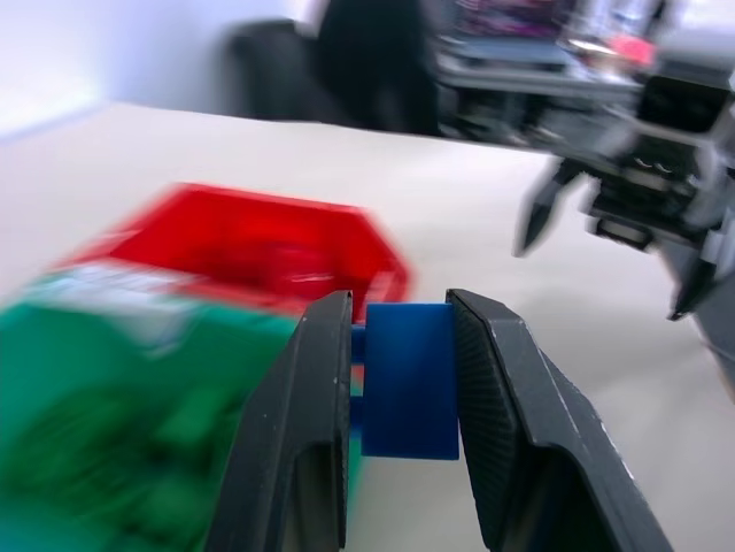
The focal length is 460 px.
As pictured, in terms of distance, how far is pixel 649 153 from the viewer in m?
0.255

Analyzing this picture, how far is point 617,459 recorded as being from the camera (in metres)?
0.057

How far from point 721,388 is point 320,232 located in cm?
29.5

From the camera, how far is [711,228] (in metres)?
0.249

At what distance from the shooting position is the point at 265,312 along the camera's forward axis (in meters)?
0.225

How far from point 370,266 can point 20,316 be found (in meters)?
0.207

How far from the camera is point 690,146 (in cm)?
24.5

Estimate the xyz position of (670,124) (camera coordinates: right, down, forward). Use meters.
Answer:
(0.166, -0.084, 0.245)

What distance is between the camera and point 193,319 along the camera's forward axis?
0.231 m

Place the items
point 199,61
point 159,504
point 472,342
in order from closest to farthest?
1. point 472,342
2. point 159,504
3. point 199,61

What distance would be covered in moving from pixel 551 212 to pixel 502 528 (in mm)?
267

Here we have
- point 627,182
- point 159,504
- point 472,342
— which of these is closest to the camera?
point 472,342

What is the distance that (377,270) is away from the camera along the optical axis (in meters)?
0.331

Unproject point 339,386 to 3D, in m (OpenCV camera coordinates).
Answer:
(-0.004, 0.015, 0.064)

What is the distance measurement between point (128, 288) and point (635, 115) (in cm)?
29.6

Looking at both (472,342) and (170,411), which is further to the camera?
(170,411)

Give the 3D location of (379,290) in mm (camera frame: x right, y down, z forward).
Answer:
(9, 9, 309)

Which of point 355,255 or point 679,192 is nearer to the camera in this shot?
point 679,192

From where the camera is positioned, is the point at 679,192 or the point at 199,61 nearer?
the point at 679,192

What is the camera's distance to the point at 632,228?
0.278m

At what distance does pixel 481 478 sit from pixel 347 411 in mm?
23

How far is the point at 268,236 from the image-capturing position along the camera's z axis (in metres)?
0.351

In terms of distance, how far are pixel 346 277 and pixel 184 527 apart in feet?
0.636
